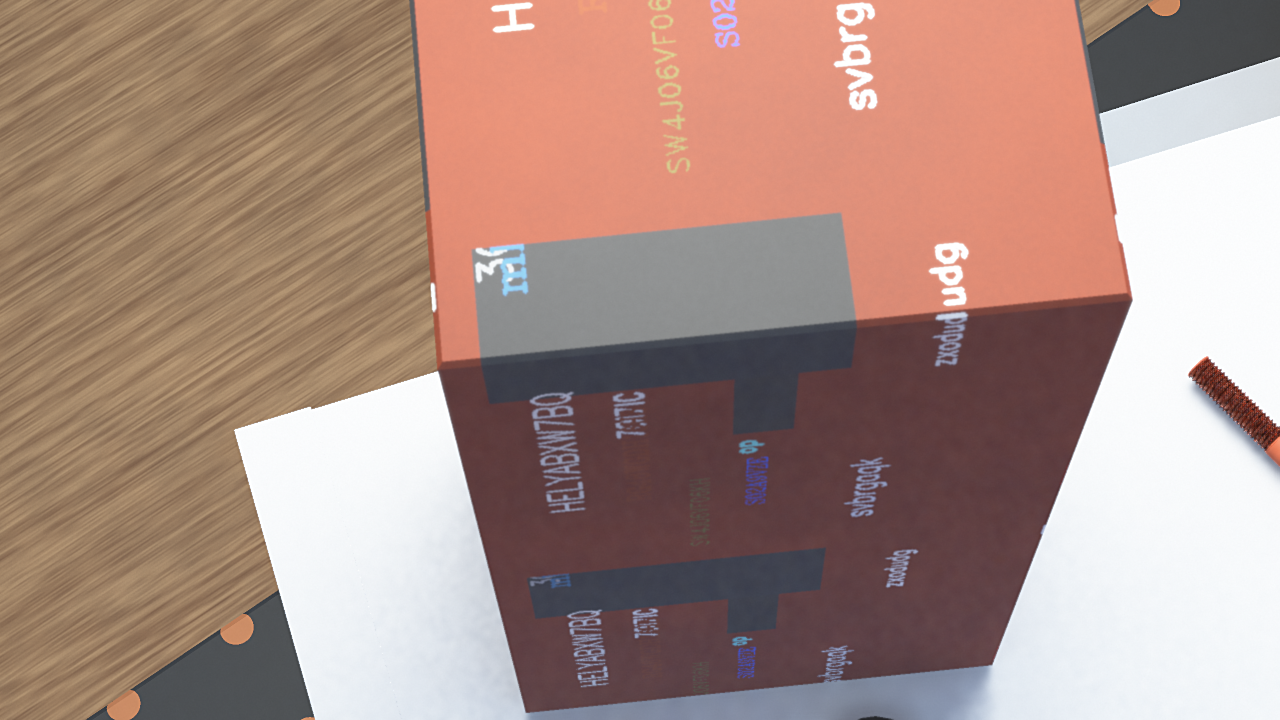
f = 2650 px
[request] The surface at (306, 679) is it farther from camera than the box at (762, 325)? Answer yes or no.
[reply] yes
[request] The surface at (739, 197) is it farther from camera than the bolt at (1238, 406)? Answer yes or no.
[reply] no
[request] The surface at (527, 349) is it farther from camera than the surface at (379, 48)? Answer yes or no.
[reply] no
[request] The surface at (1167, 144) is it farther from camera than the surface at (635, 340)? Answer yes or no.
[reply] yes
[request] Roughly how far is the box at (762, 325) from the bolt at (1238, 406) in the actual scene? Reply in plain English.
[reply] Looks like 21.2 centimetres.
